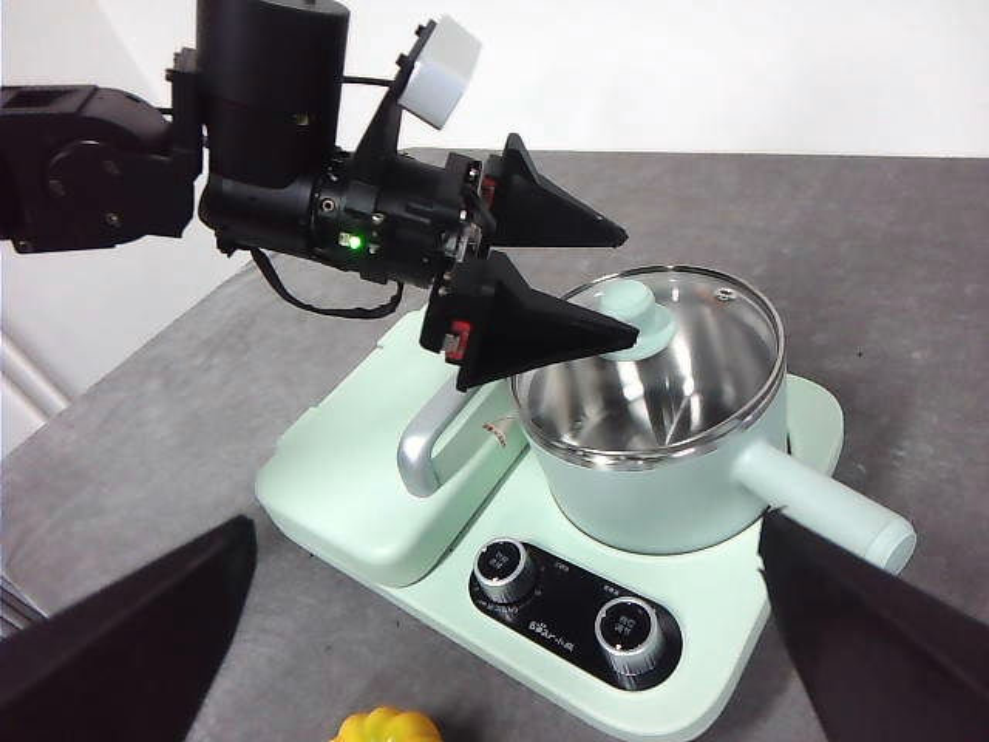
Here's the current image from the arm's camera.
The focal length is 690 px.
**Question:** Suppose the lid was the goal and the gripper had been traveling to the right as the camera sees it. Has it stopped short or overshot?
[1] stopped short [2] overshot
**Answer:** [1]

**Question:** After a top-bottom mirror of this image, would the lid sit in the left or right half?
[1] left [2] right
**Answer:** [2]

